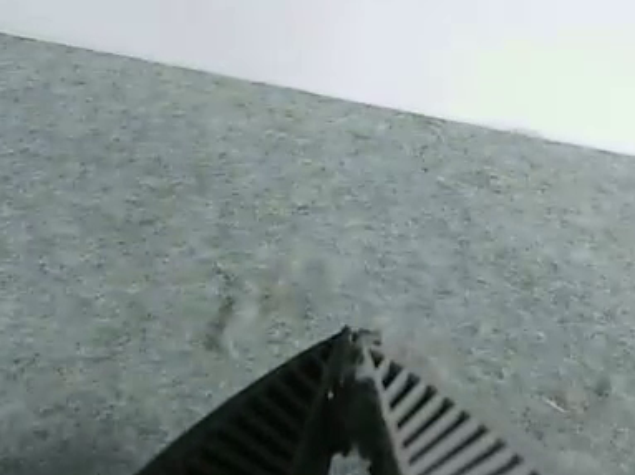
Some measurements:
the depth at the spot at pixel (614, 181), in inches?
about 15.9 inches
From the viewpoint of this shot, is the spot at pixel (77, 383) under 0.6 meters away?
yes
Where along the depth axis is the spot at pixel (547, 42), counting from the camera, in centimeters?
about 40.9 centimeters
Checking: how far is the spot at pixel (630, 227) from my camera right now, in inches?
about 14.5 inches
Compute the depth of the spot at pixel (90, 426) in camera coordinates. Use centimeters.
about 24.5 centimeters
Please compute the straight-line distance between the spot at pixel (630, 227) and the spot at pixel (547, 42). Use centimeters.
about 11.7 centimeters
